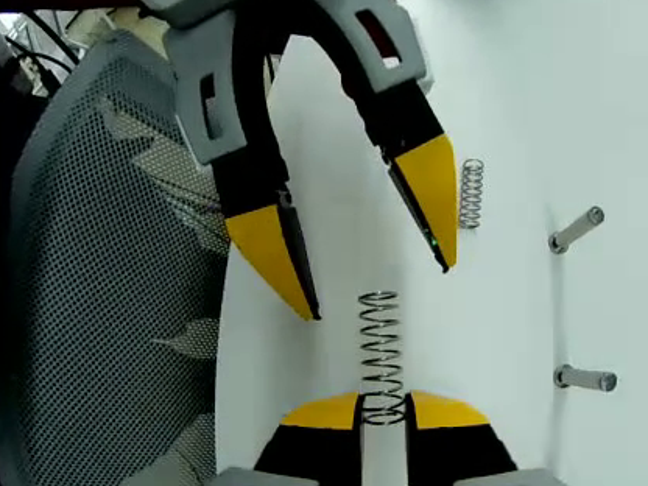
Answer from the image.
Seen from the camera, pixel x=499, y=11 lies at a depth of 0.277m.
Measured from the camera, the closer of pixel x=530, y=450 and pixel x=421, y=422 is pixel x=421, y=422.
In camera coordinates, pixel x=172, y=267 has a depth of 0.243m.
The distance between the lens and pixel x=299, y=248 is 0.121m.
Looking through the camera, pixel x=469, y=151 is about 0.229m away.
